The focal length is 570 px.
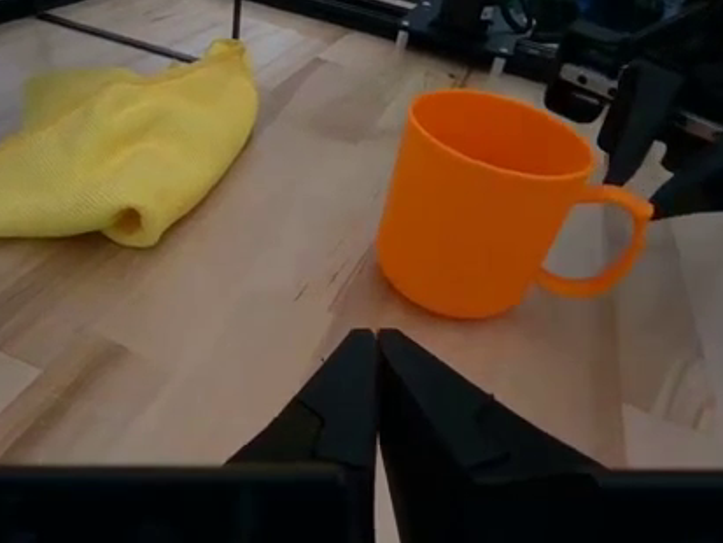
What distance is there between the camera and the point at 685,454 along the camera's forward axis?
258mm

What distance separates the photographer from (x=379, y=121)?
46.7 cm

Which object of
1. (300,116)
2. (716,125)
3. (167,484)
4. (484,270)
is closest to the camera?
(167,484)

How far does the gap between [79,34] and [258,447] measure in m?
0.546

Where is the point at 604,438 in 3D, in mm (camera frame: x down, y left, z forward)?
(73, -106, 255)

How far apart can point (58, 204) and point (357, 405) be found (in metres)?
0.244

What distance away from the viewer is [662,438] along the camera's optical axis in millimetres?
263

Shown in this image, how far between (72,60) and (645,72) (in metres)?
0.417

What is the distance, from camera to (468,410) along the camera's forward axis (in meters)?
0.073

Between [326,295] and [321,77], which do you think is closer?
[326,295]

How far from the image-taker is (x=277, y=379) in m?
0.243

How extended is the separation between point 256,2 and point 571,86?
17.89 inches

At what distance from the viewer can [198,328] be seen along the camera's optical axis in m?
0.255

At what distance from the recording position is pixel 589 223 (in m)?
0.403

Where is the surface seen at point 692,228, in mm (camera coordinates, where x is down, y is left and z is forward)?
(-32, -241, 427)

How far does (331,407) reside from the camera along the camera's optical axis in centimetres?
7.2

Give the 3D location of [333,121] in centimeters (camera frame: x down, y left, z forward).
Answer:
(-11.9, 2.3, 44.7)

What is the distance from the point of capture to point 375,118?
46.9 centimetres

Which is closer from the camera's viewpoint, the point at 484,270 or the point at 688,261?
the point at 484,270

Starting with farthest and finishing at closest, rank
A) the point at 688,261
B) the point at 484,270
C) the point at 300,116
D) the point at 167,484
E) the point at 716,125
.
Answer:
1. the point at 300,116
2. the point at 688,261
3. the point at 716,125
4. the point at 484,270
5. the point at 167,484

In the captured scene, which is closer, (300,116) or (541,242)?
(541,242)

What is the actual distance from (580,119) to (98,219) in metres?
0.296

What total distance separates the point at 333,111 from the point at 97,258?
25.2 cm
